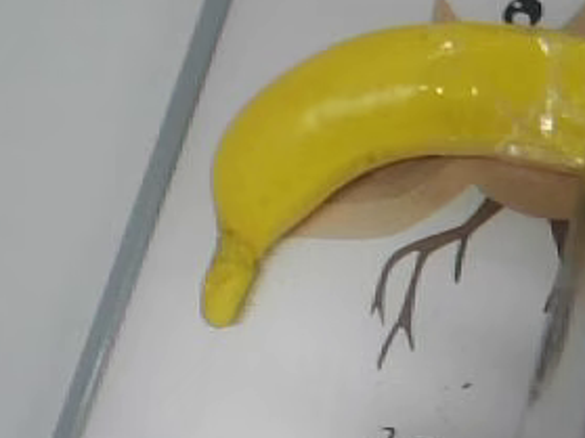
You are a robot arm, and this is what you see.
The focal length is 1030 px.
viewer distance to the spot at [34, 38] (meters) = 0.33
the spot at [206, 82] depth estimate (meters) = 0.31
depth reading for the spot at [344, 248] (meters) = 0.29
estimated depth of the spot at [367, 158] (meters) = 0.27
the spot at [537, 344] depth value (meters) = 0.28
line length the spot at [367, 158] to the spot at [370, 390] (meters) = 0.07
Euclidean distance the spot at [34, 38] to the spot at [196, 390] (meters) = 0.12
